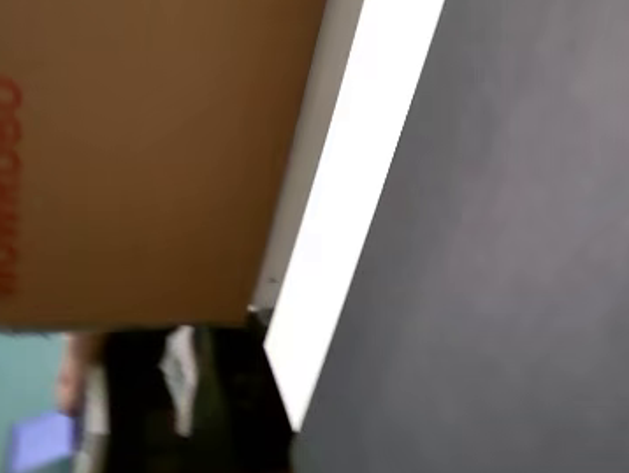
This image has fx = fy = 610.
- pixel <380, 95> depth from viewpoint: 287 millimetres
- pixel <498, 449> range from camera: 197 millimetres
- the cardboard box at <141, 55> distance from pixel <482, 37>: 269 millimetres
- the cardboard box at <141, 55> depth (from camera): 418 millimetres
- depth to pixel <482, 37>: 219 millimetres
